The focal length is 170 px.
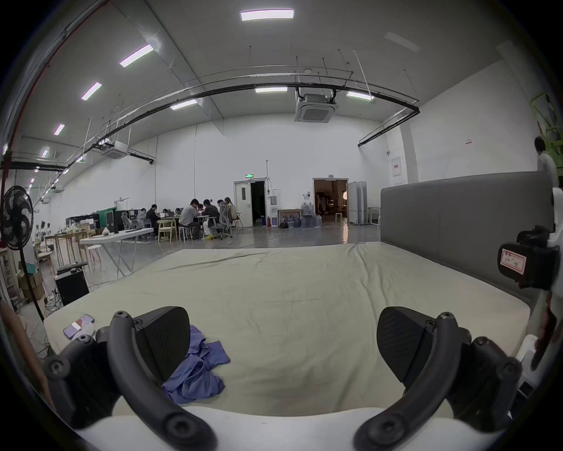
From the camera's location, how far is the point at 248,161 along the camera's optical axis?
6934 millimetres

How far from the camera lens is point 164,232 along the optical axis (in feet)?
15.23

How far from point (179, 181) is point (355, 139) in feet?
28.39

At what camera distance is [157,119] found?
520.0 centimetres

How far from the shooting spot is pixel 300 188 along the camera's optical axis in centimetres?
711.9

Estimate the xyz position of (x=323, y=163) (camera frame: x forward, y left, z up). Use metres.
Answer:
(7.006, -1.883, 2.810)

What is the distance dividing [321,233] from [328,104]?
3.75 meters

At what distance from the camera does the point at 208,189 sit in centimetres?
698.0

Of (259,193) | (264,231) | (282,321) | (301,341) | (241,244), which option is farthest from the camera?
(259,193)

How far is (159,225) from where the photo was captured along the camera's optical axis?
4428mm

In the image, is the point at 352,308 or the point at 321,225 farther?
the point at 321,225

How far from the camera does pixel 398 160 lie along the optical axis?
6187 mm

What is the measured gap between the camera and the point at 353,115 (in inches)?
254.79

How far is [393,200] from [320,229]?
4.91m

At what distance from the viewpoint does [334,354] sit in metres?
0.32

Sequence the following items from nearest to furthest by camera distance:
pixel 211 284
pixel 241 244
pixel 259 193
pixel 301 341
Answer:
1. pixel 301 341
2. pixel 211 284
3. pixel 241 244
4. pixel 259 193

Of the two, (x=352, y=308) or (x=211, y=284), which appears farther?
(x=211, y=284)

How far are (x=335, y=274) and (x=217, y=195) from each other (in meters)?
7.16

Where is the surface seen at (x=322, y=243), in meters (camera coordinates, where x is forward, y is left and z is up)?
(3.851, -0.949, -0.412)

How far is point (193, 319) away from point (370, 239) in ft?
14.11

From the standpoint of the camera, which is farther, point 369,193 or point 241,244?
point 369,193

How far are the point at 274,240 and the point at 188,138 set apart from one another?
680.5cm

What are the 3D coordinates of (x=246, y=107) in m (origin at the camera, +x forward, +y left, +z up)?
(5.933, 1.528, 5.140)
